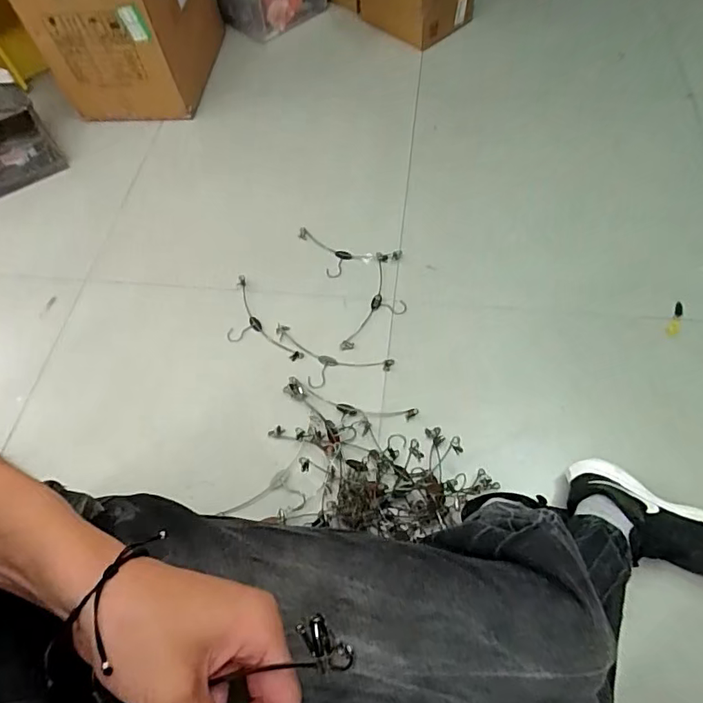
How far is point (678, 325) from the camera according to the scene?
105.1 cm

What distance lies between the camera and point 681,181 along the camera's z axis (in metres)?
1.320

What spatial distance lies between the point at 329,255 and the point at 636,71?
1069mm

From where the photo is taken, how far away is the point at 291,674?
26.8cm

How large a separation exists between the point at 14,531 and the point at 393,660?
247 millimetres

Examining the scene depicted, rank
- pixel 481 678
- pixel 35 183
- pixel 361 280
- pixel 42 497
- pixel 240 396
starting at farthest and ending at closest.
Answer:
pixel 35 183, pixel 361 280, pixel 240 396, pixel 481 678, pixel 42 497

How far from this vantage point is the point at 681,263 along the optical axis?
47.55 inches

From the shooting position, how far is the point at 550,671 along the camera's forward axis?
13.03 inches

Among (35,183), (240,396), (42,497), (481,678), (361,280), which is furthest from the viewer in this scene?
(35,183)

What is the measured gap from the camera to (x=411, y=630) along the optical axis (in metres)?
0.337

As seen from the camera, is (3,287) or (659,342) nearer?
(659,342)

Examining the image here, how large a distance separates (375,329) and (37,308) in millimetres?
797

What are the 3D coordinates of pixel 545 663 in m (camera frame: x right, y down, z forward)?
(0.131, 0.210, 0.333)

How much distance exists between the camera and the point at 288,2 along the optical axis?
5.620ft

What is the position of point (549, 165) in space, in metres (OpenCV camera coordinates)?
(0.573, -0.537, 1.427)

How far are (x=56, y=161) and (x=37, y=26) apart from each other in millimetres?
331

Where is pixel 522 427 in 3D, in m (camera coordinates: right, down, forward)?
(0.335, 0.150, 0.967)

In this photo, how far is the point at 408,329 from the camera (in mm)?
1106

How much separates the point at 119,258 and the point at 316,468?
29.61 inches

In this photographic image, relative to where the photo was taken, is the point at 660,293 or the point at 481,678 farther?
the point at 660,293

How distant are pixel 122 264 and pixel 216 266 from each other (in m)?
0.230

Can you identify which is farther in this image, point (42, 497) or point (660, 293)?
point (660, 293)

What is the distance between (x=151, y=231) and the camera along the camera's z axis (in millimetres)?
1257
